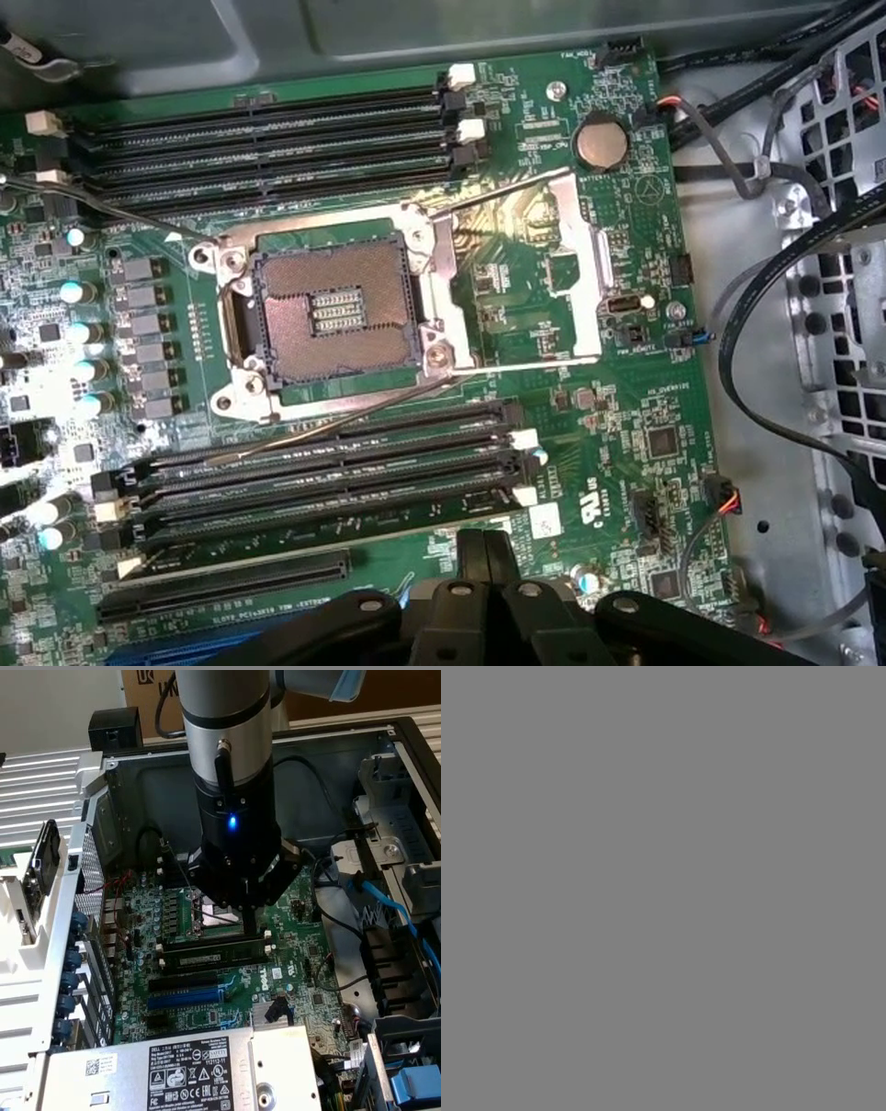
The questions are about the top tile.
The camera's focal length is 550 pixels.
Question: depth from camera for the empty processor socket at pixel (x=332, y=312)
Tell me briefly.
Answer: I'd say 21.1 cm.

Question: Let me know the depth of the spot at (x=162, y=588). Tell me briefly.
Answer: It's about 20.1 cm away.

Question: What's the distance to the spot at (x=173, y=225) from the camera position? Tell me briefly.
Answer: The camera is 20.5 cm from the spot at (x=173, y=225).

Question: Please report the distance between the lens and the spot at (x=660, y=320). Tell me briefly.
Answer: The depth is 22.4 cm.

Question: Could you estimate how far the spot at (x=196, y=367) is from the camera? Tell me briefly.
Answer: Around 20.8 cm.

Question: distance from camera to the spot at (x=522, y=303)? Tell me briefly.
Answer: The camera is 22.0 cm from the spot at (x=522, y=303).

